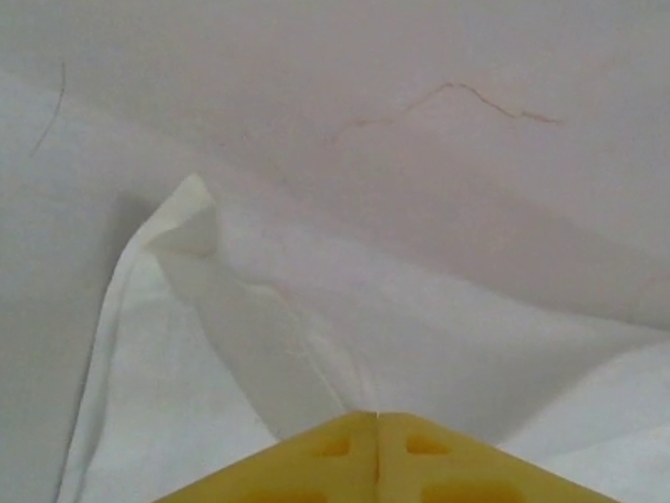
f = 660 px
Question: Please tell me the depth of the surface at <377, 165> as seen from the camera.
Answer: 0.253 metres.

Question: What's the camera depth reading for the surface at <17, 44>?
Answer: 0.191 metres.

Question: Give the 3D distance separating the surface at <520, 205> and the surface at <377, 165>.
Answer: 0.078 metres.

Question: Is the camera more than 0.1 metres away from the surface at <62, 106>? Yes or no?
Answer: Yes.

